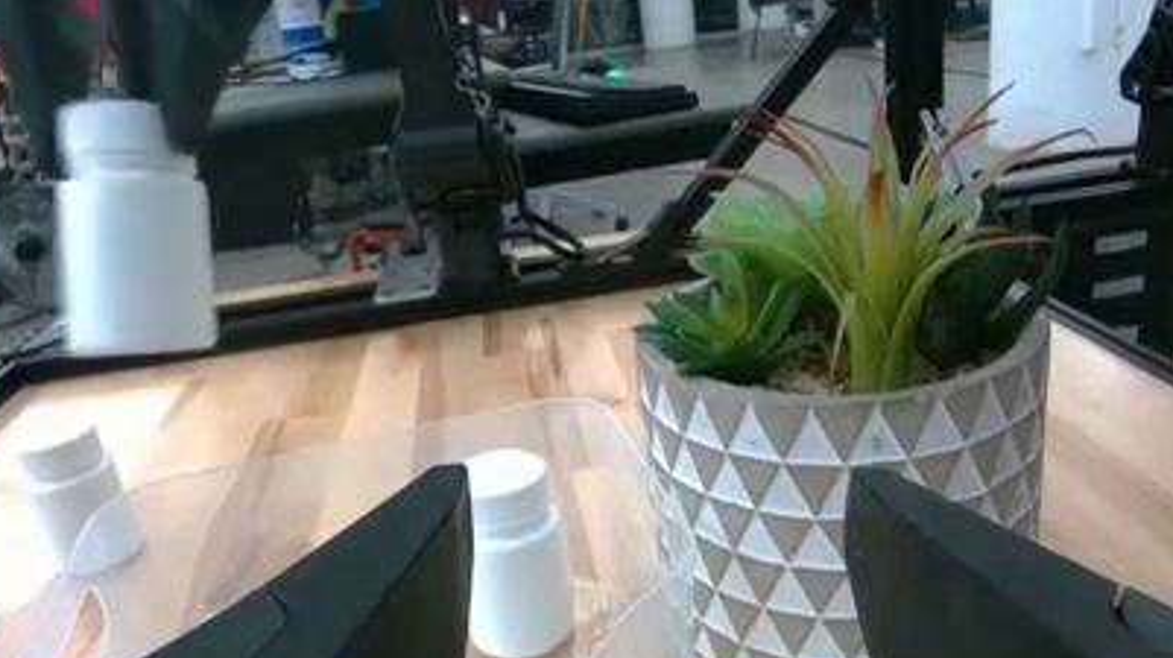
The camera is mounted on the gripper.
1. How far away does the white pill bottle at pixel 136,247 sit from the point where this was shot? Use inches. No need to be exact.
11 in.
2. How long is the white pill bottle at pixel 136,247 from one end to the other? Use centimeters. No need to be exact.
Maybe 7 cm.
